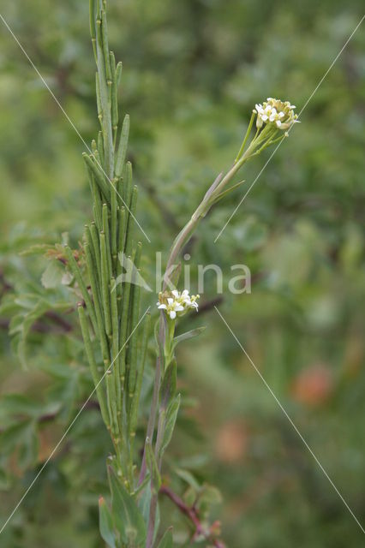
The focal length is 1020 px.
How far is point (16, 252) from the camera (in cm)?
47.7
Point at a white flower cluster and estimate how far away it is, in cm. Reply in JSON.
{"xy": [276, 113], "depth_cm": 33.2}
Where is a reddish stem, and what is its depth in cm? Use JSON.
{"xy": [191, 516], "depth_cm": 39.9}
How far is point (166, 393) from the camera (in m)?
0.336
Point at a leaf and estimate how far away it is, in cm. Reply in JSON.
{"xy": [126, 513], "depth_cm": 33.0}
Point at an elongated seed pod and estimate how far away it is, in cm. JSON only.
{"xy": [134, 324], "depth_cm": 33.2}
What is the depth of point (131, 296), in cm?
33.6
